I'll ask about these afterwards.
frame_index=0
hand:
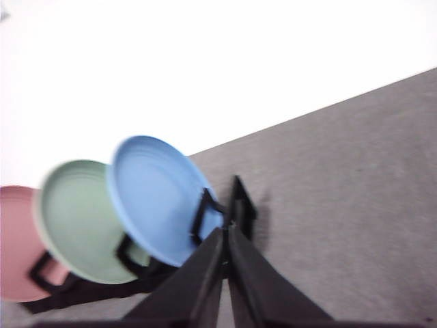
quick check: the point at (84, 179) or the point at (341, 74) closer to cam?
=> the point at (84, 179)
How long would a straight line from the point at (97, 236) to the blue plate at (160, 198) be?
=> 11.2 cm
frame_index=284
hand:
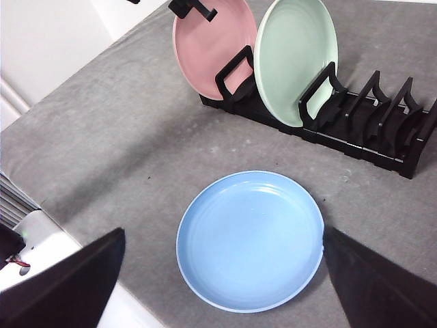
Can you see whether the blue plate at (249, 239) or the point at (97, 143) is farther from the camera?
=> the point at (97, 143)
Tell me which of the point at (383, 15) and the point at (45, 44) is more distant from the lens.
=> the point at (45, 44)
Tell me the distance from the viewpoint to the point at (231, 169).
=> 51.5 cm
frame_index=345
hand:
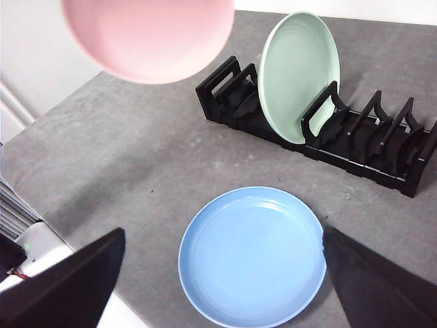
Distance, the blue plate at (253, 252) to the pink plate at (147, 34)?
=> 31.3 cm
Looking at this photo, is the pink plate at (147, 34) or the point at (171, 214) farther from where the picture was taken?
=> the point at (171, 214)
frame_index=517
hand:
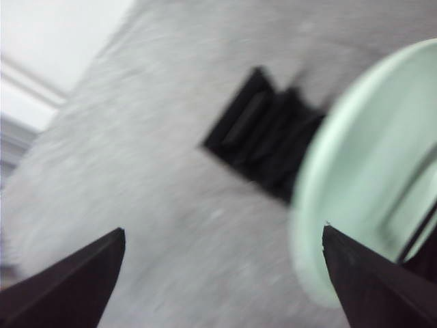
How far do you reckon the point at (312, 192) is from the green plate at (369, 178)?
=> 8.0 cm
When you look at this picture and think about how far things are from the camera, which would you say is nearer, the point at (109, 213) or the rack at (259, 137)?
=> the rack at (259, 137)
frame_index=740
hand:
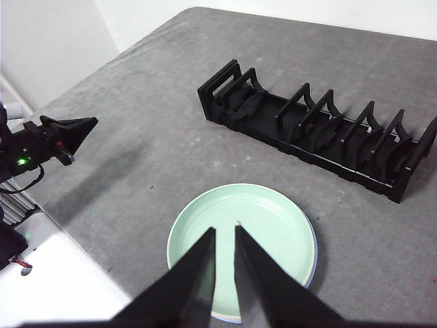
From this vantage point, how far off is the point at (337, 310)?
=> 38.1 cm
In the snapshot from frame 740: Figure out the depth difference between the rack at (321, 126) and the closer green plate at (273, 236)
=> 10.4 cm
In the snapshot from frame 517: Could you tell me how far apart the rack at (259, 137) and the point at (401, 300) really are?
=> 29.4 cm
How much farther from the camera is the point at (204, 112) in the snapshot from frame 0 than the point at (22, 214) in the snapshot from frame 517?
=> 16.9 cm
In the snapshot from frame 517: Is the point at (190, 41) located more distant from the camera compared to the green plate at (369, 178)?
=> yes
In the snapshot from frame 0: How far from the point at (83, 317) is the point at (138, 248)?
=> 12.4 cm
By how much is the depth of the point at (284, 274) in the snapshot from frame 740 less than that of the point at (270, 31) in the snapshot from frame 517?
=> 38.8 cm
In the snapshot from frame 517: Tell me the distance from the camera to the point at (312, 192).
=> 17.4 cm
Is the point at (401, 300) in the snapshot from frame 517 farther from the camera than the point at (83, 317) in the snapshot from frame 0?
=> no
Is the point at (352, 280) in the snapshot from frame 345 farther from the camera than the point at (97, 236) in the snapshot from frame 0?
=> no
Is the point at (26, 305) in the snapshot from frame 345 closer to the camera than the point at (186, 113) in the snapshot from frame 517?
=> yes
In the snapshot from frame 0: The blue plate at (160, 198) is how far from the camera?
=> 43.5 cm
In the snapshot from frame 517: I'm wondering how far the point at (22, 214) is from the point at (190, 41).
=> 46.3 cm
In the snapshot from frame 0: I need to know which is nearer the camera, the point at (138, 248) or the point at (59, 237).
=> the point at (59, 237)
